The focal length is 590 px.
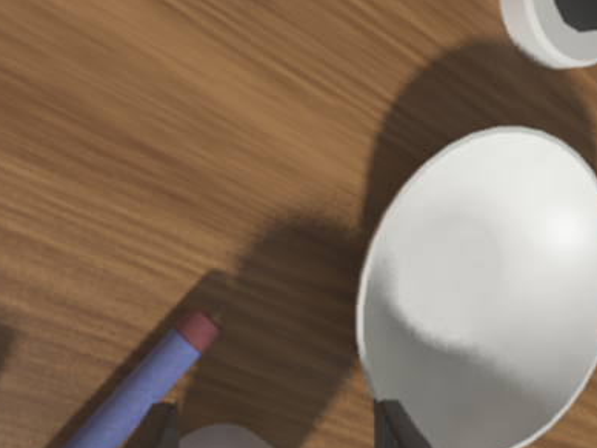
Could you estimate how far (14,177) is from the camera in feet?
0.778

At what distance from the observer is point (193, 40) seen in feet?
0.850

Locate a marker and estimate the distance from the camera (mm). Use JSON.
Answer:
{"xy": [108, 425], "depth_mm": 257}

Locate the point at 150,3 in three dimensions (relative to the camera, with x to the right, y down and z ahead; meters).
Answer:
(-0.065, -0.096, 0.248)

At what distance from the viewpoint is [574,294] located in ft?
1.177

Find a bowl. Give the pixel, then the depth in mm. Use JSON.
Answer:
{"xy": [488, 291], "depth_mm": 358}

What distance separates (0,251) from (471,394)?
0.257 meters

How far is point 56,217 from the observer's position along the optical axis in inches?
9.73

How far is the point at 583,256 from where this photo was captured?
1.157ft

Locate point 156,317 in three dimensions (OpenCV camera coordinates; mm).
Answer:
(-66, 42, 275)

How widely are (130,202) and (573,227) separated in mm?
249

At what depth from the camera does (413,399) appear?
12.77 inches

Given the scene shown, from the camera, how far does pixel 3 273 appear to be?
242mm

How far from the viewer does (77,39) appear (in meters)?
0.238
